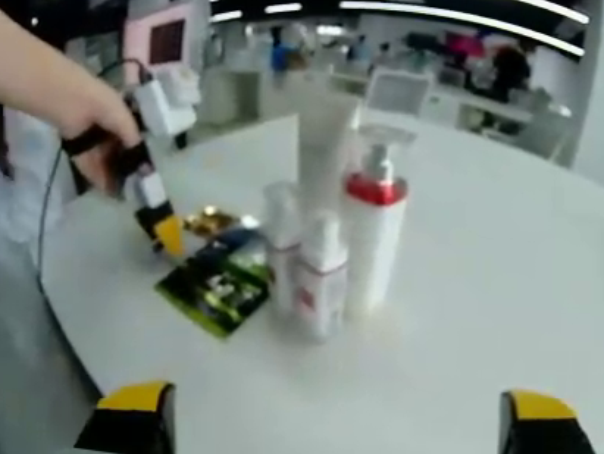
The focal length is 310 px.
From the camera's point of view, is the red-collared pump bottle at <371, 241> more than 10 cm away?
Yes.
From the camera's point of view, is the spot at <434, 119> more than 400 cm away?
No.
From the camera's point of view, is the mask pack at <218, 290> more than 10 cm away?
Yes.
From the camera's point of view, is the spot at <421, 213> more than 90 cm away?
No.
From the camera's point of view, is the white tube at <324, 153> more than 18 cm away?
Yes.
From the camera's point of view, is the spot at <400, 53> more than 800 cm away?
No.
